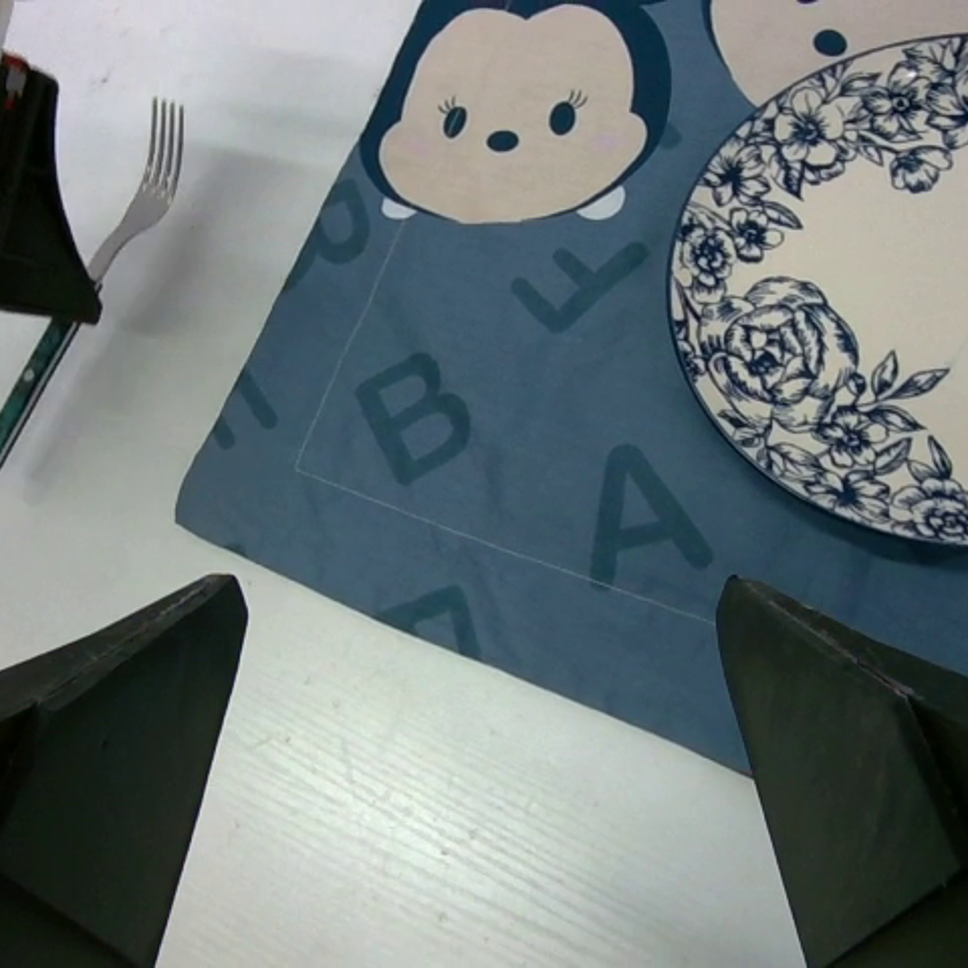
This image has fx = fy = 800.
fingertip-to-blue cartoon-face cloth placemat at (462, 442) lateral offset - 7 mm left
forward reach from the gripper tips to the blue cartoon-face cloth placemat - 165 mm
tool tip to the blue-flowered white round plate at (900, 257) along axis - 199 mm
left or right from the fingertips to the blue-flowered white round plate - Right
